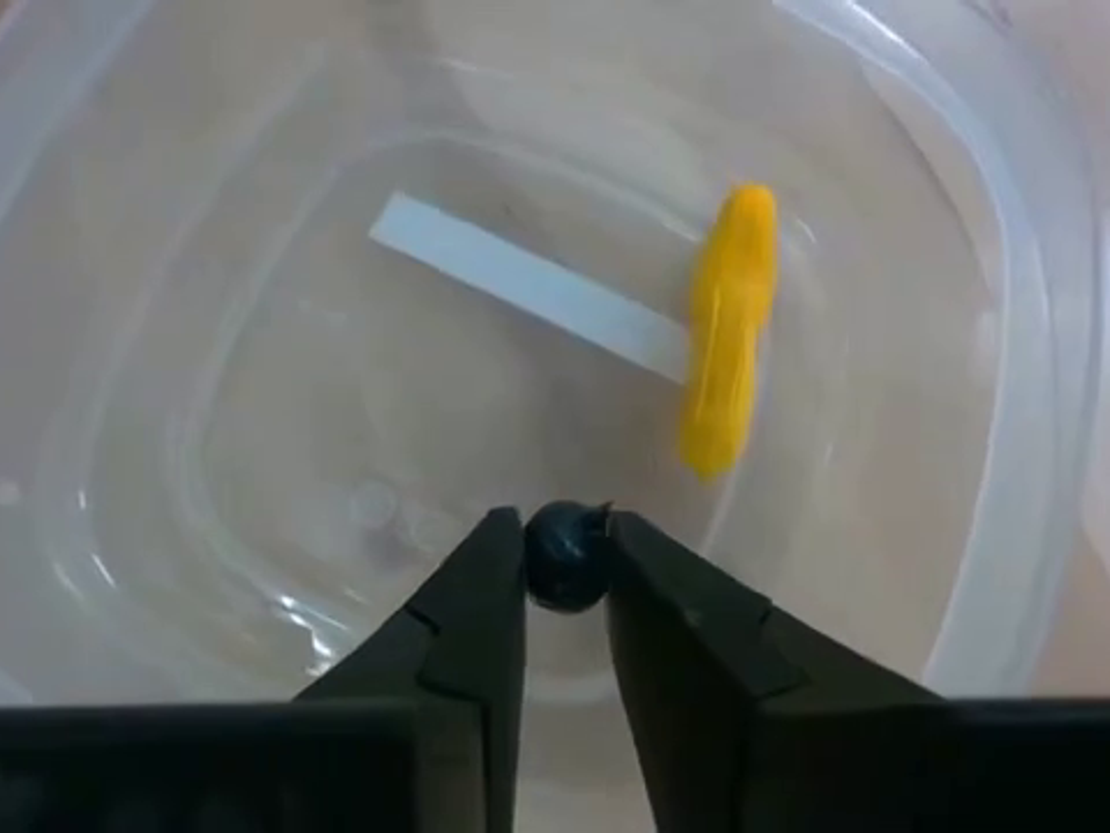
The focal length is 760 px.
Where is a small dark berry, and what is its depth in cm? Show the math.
Pixel: (567, 556)
Edges: (568, 503), (568, 612)
Size in the image = 612 - 503 = 109 px
True size ≈ 1.5 cm
Depth = focal length × true size / size in the image = 760 × 1.5 / 109 = 10.5 cm
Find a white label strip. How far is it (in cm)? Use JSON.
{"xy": [526, 283], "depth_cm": 16.1}
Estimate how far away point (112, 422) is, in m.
0.148
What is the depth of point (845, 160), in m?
0.174
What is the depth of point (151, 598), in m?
0.141
